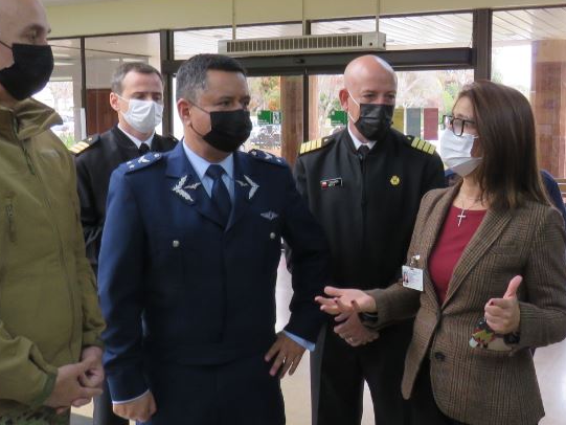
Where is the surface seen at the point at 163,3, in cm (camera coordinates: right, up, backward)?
(-159, 278, -930)

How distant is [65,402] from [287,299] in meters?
4.99

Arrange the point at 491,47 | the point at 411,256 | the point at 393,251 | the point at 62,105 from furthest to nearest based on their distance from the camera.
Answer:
the point at 62,105 > the point at 491,47 > the point at 393,251 > the point at 411,256

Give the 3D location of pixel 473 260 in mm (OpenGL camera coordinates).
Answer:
(495, -124, -1849)

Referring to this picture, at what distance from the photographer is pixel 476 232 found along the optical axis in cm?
188

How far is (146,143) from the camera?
10.0 feet

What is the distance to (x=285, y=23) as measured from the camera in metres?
8.70

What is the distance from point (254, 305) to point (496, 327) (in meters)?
0.65

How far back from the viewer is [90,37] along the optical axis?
10.0m

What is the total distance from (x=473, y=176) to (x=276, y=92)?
7228mm

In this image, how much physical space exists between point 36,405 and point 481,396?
1.09 m

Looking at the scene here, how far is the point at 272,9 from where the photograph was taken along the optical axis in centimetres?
864

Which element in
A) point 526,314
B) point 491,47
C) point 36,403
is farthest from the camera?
point 491,47

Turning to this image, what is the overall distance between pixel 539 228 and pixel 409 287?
0.41m

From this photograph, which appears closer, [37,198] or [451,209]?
[37,198]

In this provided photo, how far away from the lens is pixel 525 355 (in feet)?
6.16

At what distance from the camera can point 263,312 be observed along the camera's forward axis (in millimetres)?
2016

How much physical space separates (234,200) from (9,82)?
0.68 meters

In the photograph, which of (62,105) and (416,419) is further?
(62,105)

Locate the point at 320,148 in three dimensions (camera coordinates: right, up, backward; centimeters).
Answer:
(14, 25, -270)

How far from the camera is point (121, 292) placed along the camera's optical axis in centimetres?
188

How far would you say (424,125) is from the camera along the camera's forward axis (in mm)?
8258

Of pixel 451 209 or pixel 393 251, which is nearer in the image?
pixel 451 209
